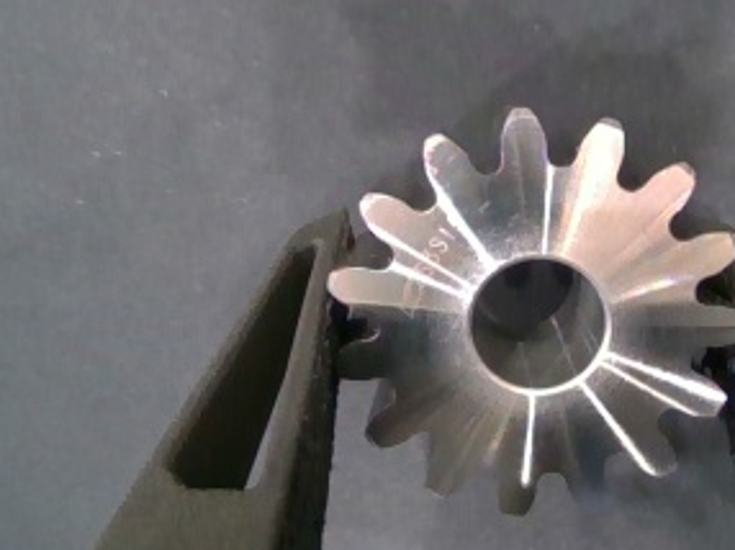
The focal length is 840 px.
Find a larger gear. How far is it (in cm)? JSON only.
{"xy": [582, 376], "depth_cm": 9.9}
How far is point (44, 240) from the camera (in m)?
0.160
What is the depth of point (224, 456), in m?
0.083
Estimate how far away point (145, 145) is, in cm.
15.4
